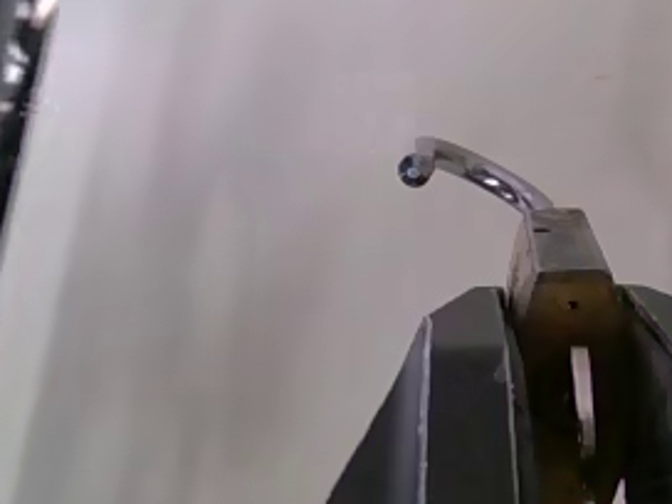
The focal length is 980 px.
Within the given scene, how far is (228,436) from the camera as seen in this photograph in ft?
0.778

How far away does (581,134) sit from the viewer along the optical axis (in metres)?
0.151

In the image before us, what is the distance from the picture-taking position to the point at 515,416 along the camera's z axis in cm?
7.1

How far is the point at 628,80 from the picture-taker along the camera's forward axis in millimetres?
144

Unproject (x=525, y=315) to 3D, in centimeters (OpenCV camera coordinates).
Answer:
(1.7, 0.6, 8.9)

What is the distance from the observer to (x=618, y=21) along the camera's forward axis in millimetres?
148

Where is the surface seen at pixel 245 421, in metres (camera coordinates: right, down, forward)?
(-0.021, 0.040, 0.231)

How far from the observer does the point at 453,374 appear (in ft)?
0.249

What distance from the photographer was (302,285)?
218 mm

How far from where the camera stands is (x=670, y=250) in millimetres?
131

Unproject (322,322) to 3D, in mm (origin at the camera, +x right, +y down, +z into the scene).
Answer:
(-3, 15, 207)

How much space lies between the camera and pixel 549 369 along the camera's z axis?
0.286 feet

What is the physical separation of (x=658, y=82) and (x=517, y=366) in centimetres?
7.6
